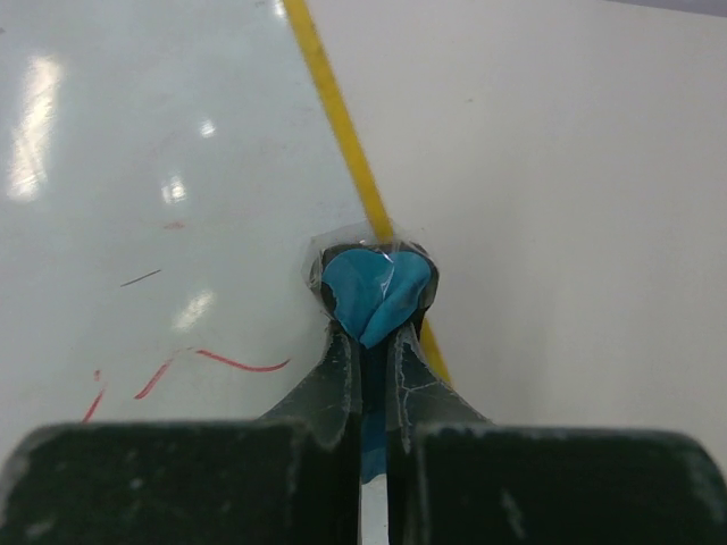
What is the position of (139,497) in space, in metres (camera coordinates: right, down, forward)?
(-0.014, 0.014, 0.031)

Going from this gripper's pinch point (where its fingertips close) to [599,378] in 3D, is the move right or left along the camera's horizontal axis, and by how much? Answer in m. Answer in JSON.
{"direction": "right", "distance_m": 0.129}

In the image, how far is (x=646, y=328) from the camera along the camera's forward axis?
282 mm

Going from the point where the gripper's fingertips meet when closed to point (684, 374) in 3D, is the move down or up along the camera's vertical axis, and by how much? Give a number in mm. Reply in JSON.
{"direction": "down", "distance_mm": 40}

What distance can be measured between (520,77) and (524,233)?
0.15 meters

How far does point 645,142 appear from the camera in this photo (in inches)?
13.64

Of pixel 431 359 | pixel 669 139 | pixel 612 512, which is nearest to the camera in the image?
pixel 612 512

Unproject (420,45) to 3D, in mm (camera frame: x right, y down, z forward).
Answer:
(50, -195, 420)

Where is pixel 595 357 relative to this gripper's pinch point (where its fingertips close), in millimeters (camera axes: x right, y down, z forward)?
(130, 31, 128)

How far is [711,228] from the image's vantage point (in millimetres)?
308

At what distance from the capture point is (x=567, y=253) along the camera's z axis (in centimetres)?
31.0

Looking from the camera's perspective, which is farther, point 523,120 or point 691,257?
point 523,120

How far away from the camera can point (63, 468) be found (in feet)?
0.11

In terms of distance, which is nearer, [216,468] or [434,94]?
[216,468]

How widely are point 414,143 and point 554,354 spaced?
184 mm

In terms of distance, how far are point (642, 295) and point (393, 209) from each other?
0.17 metres

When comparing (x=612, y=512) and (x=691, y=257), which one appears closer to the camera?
(x=612, y=512)

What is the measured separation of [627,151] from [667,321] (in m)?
0.13

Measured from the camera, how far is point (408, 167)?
1.174 ft

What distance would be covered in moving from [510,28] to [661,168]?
18.1 cm

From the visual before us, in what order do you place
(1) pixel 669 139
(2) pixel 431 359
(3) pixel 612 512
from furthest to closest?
(1) pixel 669 139
(2) pixel 431 359
(3) pixel 612 512

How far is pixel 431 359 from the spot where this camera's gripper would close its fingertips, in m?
0.15

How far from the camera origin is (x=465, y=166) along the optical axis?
0.35 m

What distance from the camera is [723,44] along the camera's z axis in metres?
0.39

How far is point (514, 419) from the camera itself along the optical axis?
26.6 cm

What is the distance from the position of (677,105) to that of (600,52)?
7.7 cm

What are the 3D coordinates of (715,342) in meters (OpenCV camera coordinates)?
(0.203, 0.040, 0.273)
